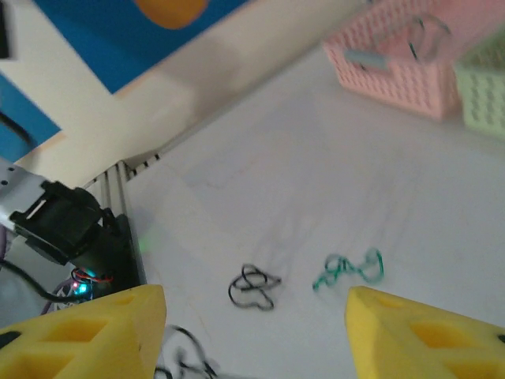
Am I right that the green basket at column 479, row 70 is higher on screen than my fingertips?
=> Yes.
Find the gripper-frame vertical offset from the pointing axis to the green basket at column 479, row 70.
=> 4.2 centimeters up.
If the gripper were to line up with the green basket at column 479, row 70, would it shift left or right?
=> Right.
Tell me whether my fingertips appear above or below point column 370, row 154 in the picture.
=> Below.
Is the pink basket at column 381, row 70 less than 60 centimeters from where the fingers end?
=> Yes.
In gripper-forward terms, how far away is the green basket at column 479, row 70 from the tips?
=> 24.0 centimeters.
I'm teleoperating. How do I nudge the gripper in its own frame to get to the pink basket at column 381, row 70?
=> 16.2 centimeters right, 3.1 centimeters up, 35.2 centimeters forward.
